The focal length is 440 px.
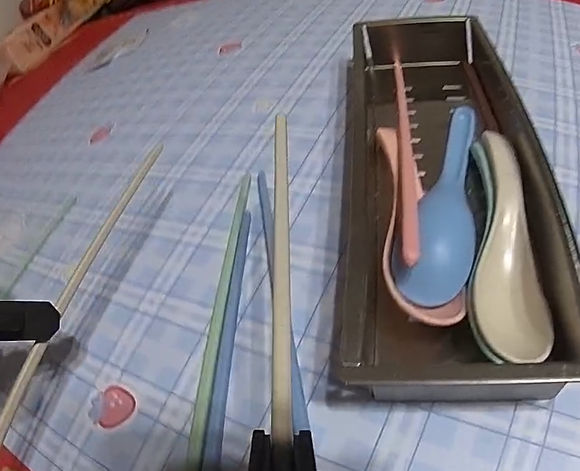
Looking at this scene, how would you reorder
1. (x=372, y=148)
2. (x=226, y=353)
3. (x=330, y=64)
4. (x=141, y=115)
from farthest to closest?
(x=141, y=115) > (x=330, y=64) > (x=372, y=148) > (x=226, y=353)

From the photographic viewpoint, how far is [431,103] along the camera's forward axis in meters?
0.295

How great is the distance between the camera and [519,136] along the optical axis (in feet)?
0.683

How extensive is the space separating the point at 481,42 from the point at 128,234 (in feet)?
0.905

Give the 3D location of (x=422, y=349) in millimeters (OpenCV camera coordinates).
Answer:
(59, 48, 183)

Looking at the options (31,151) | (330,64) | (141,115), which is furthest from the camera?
(31,151)

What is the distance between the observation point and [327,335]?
201 mm

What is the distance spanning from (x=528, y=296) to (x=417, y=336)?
0.054m

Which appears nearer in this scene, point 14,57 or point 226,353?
point 226,353

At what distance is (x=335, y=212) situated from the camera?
24.9cm

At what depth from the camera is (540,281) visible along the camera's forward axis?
0.173 m

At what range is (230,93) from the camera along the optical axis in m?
0.373

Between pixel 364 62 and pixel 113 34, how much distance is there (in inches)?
21.32

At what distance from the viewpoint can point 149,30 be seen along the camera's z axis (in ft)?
1.923

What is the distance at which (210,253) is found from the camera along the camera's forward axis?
0.255 metres

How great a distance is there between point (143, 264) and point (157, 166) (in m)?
0.098

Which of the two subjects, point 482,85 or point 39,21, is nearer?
point 482,85

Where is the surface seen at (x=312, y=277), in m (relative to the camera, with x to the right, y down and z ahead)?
(0.012, 0.021, 0.224)

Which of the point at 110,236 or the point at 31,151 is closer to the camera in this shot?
the point at 110,236

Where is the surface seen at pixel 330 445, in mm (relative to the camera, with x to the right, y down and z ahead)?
(18, 86, 167)

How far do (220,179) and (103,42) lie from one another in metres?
0.511

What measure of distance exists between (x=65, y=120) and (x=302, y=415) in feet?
1.476

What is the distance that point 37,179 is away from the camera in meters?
0.393
